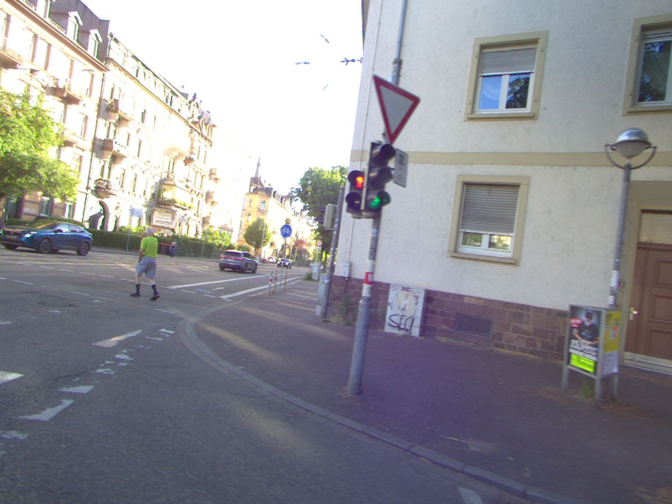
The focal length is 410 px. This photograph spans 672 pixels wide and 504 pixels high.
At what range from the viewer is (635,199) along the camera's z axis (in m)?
7.85

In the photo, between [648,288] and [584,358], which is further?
[648,288]

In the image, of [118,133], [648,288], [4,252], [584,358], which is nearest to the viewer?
[584,358]

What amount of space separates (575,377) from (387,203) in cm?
479

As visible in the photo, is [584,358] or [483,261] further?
[483,261]

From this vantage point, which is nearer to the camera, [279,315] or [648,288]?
[648,288]

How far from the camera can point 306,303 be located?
1471 cm

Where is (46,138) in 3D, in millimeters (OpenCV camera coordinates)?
(-18527, -6984, 27477)

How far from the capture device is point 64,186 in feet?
91.3

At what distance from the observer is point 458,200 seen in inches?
361

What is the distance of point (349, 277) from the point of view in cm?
1007

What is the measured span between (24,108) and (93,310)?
84.9ft

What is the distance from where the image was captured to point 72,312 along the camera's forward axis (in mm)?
7926

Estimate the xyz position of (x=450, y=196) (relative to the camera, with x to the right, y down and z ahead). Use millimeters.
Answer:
(2589, -1203, 9304)

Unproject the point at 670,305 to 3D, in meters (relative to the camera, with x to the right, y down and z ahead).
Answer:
(6.46, 0.99, 7.74)

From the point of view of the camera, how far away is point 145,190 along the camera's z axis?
49.3 metres

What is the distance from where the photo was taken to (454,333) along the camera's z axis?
29.5ft

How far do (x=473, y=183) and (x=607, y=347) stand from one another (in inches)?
181

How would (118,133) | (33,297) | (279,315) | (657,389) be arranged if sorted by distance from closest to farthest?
(657,389) → (33,297) → (279,315) → (118,133)

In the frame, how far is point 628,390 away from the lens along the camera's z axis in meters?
6.44

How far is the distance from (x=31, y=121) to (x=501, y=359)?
2955cm

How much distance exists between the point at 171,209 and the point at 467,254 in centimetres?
4859

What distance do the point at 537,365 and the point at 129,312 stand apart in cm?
822
